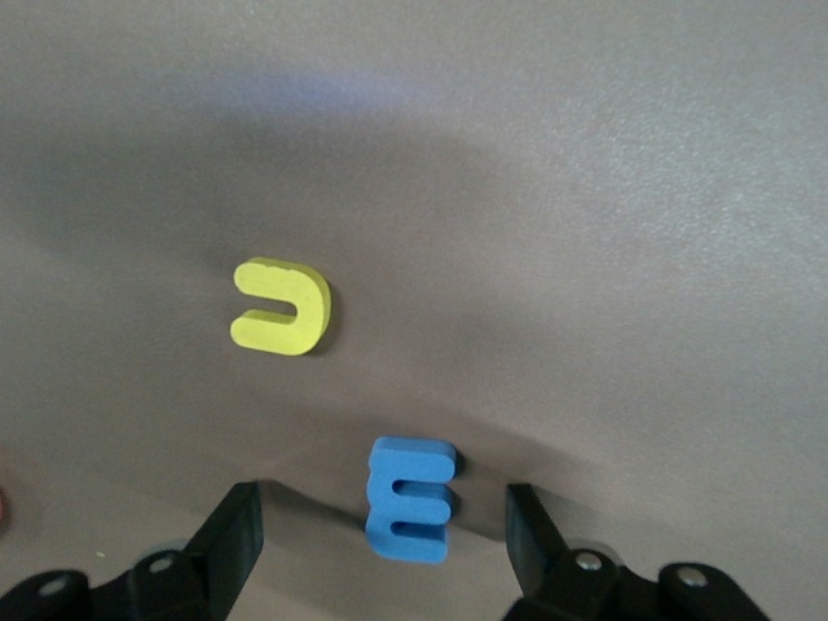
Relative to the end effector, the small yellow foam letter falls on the left.
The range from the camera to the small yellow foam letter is 13 cm.
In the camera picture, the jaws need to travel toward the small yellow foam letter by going up.
